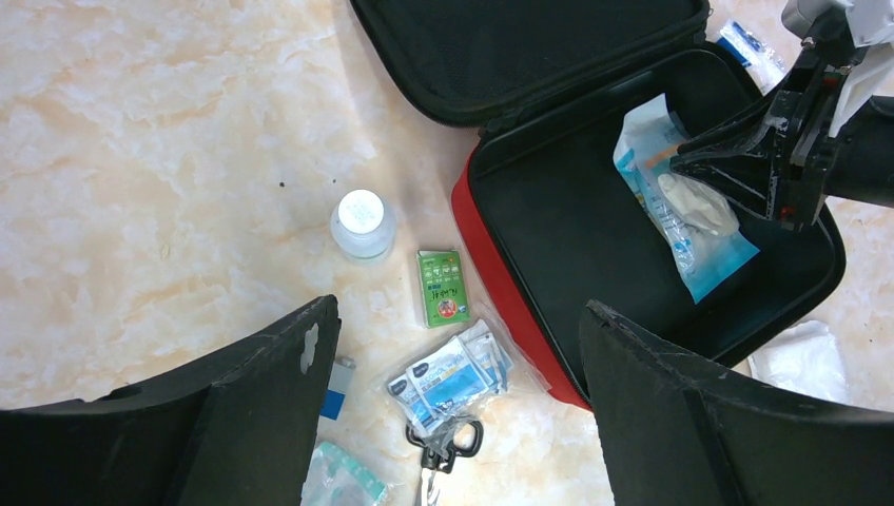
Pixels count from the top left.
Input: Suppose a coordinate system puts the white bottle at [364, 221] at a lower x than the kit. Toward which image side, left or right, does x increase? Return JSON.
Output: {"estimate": "right"}
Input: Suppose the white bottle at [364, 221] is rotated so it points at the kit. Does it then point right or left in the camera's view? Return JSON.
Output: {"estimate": "right"}
